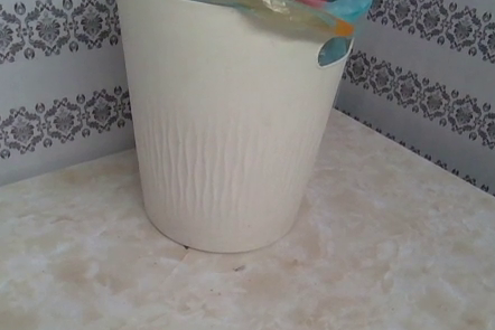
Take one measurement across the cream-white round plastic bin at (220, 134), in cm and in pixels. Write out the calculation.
Real size ~ 21.6 cm
Edge pixels: (129, 88), (318, 147)
Apparent size = sqrt((318 - 129)**2 + (147 - 88)**2) = 198 px
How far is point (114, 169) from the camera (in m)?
0.680
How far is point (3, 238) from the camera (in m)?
0.545
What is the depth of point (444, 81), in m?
0.786
